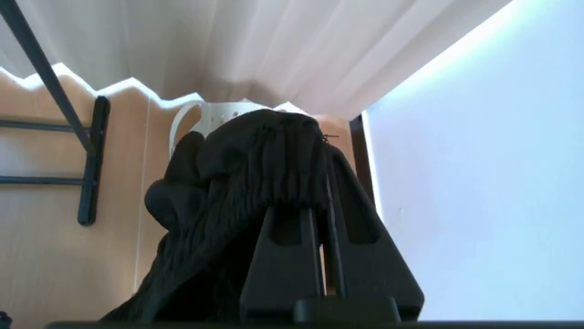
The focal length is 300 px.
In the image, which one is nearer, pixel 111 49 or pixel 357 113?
pixel 111 49

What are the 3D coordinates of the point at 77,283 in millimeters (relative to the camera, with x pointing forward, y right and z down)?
(812, -596, 332)

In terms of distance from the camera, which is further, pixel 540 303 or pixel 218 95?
pixel 218 95

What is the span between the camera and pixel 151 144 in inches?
39.37

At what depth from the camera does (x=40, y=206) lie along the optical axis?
0.831m

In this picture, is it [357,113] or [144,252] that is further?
[357,113]

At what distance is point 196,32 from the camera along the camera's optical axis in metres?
0.812

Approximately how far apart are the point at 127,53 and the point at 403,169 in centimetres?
99.5

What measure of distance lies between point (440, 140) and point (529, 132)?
0.249m

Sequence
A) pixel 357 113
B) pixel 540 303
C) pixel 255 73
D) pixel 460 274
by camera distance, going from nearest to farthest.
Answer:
pixel 540 303 → pixel 460 274 → pixel 255 73 → pixel 357 113

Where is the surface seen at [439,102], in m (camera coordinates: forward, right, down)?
(0.938, 0.468, -0.195)

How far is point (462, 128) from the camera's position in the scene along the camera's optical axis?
2.816ft

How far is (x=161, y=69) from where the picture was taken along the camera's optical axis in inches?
37.21

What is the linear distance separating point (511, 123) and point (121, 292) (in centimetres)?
114.6

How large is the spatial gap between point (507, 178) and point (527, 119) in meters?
0.149

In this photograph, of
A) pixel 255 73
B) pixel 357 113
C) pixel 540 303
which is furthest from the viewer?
pixel 357 113

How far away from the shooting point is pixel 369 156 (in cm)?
123.9

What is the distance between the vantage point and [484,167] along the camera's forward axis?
2.588ft

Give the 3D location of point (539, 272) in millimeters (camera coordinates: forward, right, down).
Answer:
(662, 558, 244)

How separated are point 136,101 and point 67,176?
32.1 cm

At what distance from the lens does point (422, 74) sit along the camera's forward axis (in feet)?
3.303

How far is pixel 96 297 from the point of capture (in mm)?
819

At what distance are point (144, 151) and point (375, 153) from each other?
0.862 meters
